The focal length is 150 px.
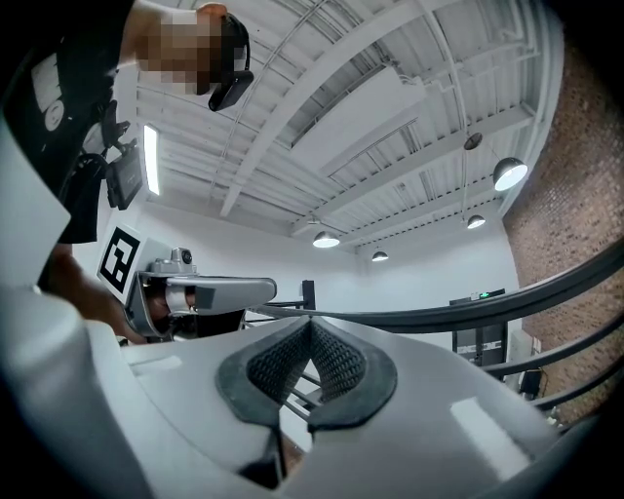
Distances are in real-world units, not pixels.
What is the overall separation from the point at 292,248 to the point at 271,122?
314.4 cm

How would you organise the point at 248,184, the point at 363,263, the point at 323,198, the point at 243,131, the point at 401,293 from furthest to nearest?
the point at 363,263, the point at 401,293, the point at 323,198, the point at 248,184, the point at 243,131

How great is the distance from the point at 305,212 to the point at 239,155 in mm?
2085

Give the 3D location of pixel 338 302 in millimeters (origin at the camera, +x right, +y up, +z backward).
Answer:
(926, -1989, -5012)

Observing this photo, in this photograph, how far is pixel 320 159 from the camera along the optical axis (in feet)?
5.907

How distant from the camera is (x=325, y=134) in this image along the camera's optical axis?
144.4 centimetres

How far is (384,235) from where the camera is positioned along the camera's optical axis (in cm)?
554.7

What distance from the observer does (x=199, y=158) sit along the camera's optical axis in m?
1.852

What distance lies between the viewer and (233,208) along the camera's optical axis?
3.206 meters

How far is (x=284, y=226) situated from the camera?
13.415 ft

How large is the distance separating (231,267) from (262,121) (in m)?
2.800

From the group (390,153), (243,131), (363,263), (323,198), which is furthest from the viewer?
(363,263)

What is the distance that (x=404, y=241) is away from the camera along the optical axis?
5239 millimetres

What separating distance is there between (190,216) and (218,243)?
2.810 ft

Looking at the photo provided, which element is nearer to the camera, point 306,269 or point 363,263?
point 306,269

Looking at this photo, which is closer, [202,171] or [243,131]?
[243,131]

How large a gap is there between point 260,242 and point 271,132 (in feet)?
8.436

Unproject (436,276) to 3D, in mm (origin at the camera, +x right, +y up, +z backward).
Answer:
(4345, -1034, -4234)

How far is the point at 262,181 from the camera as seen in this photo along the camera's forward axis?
2.575m

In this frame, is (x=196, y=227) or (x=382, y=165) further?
(x=196, y=227)

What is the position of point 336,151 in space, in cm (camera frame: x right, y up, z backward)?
(30.7, 122.5, -167.9)

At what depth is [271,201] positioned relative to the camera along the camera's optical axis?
3155 mm

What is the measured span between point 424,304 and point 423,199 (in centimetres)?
371.3
